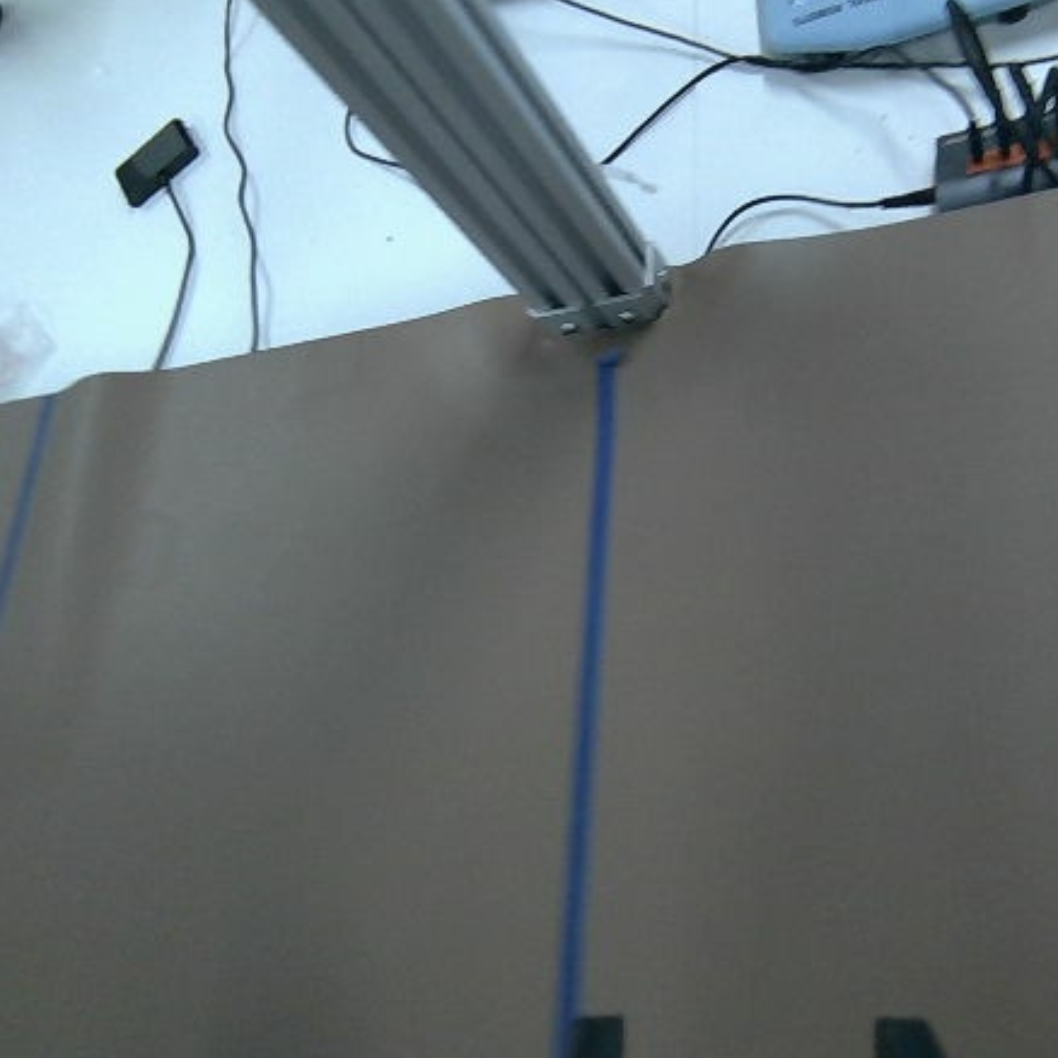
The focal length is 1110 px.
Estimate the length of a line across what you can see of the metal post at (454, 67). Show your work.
Physical span ≈ 6.4 cm
Opposite edges: (380, 136), (500, 27)
Span in pixels = √((500 − 380)² + (136 − 27)²) = 162 px
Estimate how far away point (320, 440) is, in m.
0.62
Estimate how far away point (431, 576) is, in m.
0.57
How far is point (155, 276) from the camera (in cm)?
88.6
